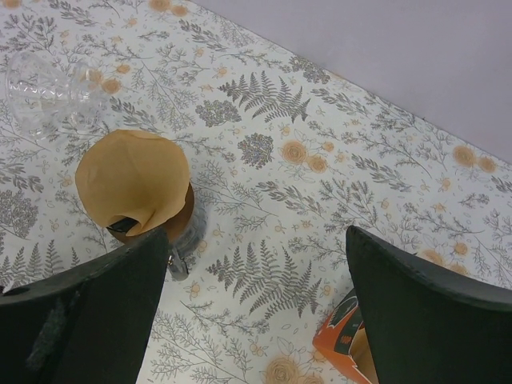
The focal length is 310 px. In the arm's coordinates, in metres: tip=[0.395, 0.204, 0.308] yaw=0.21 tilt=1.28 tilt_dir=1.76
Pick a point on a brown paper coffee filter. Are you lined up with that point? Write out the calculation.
Brown paper coffee filter: pixel (132, 175)
Going straight down, the gripper lands at: (241, 298)
Error right in the picture ≈ -0.114 m
Error up in the picture ≈ 0.102 m
Picture right, in the arm's axes = (cos(yaw), sin(yaw)) = (cos(0.21), sin(0.21)) = (0.978, 0.208)
Picture up, in the arm's axes = (-sin(yaw), cos(yaw)) = (-0.208, 0.978)
Move = error right × picture right + error up × picture up = -0.114 × (0.978, 0.208) + 0.102 × (-0.208, 0.978) = (-0.133, 0.076) m
Goal = tip + move = (0.395, 0.204) + (-0.133, 0.076) = (0.262, 0.280) m
Distance to move = √((-0.133)² + 0.076²) = 0.153 m
Lined up (within 0.02 m)? 0.153 ≥ 0.02, so no
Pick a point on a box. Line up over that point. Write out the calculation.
Box: pixel (340, 340)
Going straight down, the gripper lands at: (241, 298)
Error right in the picture ≈ 0.101 m
Error up in the picture ≈ -0.051 m
Picture right, in the arm's axes = (cos(yaw), sin(yaw)) = (cos(0.21), sin(0.21)) = (0.978, 0.208)
Picture up, in the arm's axes = (-sin(yaw), cos(yaw)) = (-0.208, 0.978)
Move = error right × picture right + error up × picture up = 0.101 × (0.978, 0.208) + (-0.051) × (-0.208, 0.978) = (0.109, -0.029) m
Goal = tip + move = (0.395, 0.204) + (0.109, -0.029) = (0.504, 0.175) m
Distance to move = √(0.109² + (-0.029)²) = 0.113 m
Lined up before moving (within 0.02 m)? 0.113 ≥ 0.02, so no
